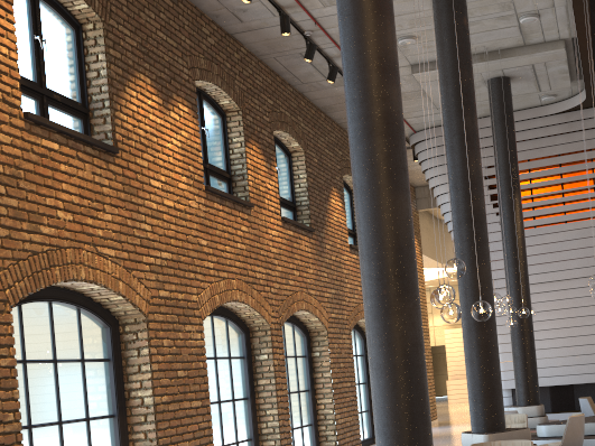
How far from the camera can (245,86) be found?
14.1 meters

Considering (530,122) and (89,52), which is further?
(530,122)

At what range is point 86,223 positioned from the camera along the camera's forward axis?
365 inches

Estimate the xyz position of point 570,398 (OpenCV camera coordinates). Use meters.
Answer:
(5.39, 3.43, 19.00)

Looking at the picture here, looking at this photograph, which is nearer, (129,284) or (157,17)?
(129,284)

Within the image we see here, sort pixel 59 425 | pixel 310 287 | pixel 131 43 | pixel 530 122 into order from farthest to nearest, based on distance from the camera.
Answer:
pixel 530 122, pixel 310 287, pixel 131 43, pixel 59 425

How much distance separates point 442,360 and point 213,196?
35778 mm

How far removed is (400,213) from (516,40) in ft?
30.4

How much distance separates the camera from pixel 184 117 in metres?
11.9

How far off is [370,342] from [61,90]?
480cm

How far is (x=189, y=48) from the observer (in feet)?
40.4

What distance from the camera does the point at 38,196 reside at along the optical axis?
8.56 m

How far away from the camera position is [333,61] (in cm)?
1520

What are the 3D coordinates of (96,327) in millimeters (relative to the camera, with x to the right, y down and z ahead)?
(-1998, 1049, 9902)

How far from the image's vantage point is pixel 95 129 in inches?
398

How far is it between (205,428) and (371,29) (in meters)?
6.00

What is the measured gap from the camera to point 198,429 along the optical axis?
10983 millimetres

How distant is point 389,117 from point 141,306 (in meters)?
4.43

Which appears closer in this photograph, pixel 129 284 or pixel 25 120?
pixel 25 120

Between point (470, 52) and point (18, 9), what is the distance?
4.70 metres

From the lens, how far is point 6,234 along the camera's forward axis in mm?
8018

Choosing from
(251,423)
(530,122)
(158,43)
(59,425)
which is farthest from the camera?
(530,122)

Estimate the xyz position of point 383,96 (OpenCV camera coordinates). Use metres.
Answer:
(0.56, -0.80, 6.53)
